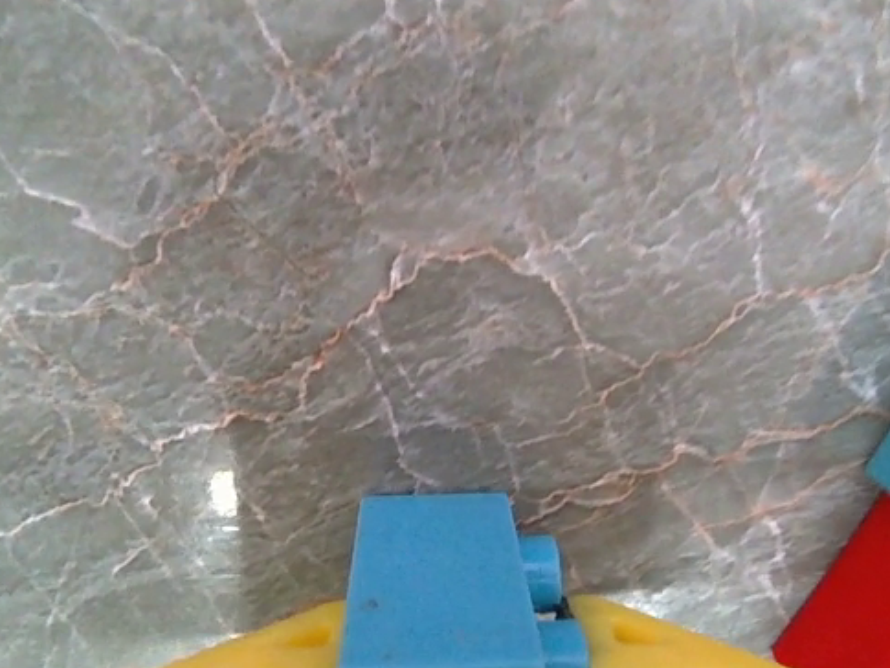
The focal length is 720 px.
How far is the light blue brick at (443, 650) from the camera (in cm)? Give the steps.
Actual size ≈ 2.4 cm
Opposite edges: (342, 650), (586, 650)
Size in pixels = 586 - 342 = 244 px
Depth = focal length * actual size / size in pixels = 720 * 2.4 / 244 = 7.1 cm
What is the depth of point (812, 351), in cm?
9.2
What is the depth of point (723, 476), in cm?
9.8
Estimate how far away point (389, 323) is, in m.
0.09
